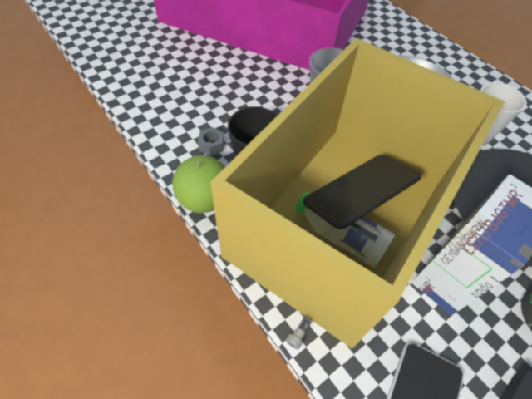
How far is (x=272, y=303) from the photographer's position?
0.482 metres

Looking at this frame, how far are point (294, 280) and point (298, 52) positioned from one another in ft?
1.549

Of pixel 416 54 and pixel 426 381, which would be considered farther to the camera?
pixel 416 54

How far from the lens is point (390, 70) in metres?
0.505

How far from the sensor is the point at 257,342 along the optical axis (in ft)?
3.540

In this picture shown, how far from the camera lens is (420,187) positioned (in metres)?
0.587

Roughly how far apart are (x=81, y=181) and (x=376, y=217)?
1150 millimetres

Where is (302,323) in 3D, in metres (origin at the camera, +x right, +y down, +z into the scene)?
(0.043, 0.148, 0.457)

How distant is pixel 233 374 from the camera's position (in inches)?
40.57

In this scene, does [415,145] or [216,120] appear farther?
[216,120]

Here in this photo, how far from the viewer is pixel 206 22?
0.754 meters

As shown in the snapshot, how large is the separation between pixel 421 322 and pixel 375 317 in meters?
0.153

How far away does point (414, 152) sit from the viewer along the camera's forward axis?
0.574m

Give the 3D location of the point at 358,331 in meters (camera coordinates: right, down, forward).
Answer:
(0.098, 0.140, 0.406)

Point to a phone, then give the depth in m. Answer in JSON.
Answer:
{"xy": [361, 190], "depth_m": 0.505}

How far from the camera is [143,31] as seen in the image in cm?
78.7

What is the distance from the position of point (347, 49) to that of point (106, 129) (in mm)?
1244

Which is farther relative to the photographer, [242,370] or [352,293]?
[242,370]

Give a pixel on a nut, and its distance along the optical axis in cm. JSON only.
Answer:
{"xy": [211, 136], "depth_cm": 62.2}
